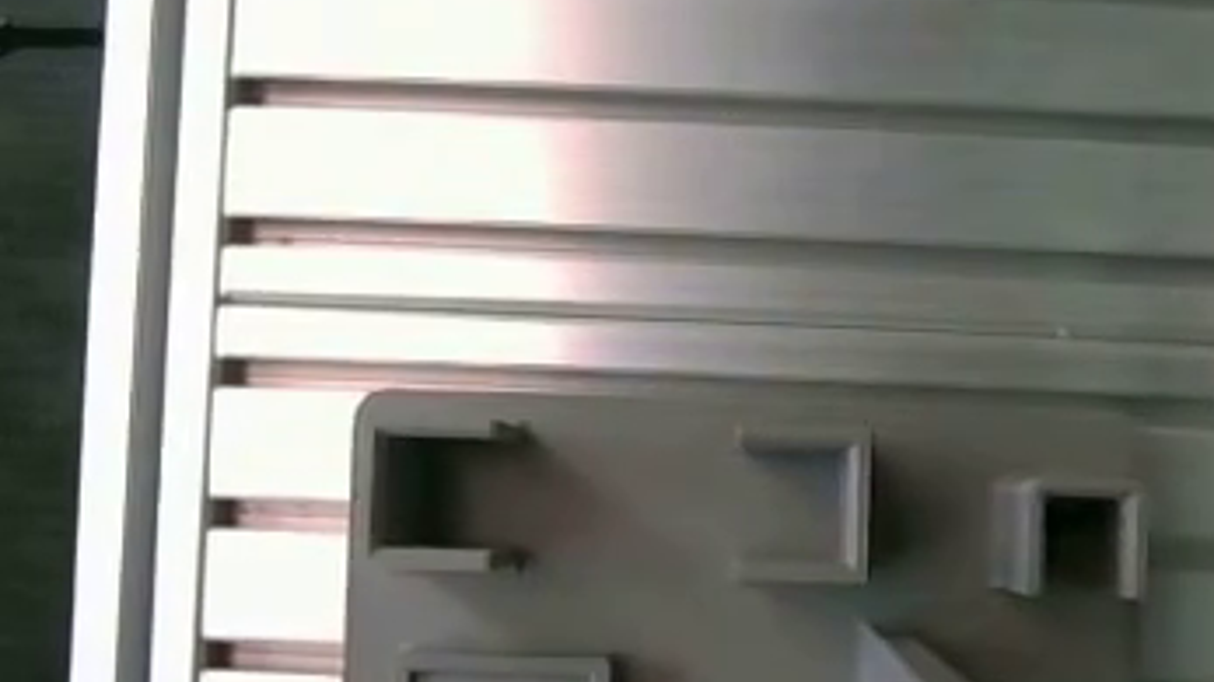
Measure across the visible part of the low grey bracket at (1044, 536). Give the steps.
Physical size ~ 4.1 cm
Edge pixels: (990, 534), (1144, 540)
Apparent size = sqrt((1144 - 990)**2 + (540 - 534)**2) = 154 px
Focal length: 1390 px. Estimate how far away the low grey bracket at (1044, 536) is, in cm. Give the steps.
Depth = focal length * physical size / apparent size = 1390 * 4.1 / 154 = 37.0 cm
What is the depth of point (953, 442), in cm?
38.4
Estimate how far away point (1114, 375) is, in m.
0.390
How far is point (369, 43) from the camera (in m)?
0.394
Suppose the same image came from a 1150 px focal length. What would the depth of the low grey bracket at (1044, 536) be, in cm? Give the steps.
Depth = focal length * physical size / apparent size = 1150 * 4.1 / 154 = 30.6 cm
